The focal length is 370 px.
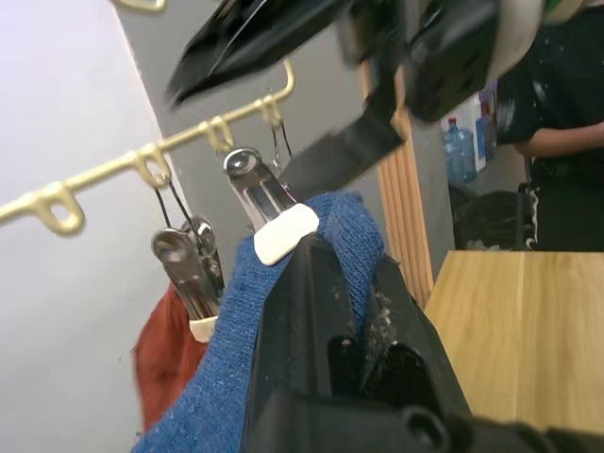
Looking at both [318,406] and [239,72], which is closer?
[318,406]

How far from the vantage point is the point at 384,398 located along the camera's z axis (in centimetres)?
6.2

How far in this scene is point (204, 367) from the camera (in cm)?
9.7

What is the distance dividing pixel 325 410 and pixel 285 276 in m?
0.031

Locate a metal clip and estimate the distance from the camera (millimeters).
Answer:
(272, 213), 113 millimeters

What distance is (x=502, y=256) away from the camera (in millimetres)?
473

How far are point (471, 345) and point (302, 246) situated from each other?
34.2 centimetres

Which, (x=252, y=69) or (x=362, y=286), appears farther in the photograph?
(x=252, y=69)

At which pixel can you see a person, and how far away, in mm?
(565, 124), 880 mm

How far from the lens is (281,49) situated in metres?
0.109

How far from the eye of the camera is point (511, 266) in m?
0.445

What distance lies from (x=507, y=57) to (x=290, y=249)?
0.101 m

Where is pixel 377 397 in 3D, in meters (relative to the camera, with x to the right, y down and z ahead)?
(0.013, 0.029, 0.062)

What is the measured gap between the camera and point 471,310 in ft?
1.343

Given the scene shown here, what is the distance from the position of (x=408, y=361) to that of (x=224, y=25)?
101 millimetres

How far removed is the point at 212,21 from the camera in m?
0.110

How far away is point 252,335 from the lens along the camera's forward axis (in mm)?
93

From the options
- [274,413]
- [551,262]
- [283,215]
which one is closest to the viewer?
[274,413]

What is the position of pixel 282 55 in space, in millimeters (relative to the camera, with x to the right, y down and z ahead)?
(-5, -52, 111)
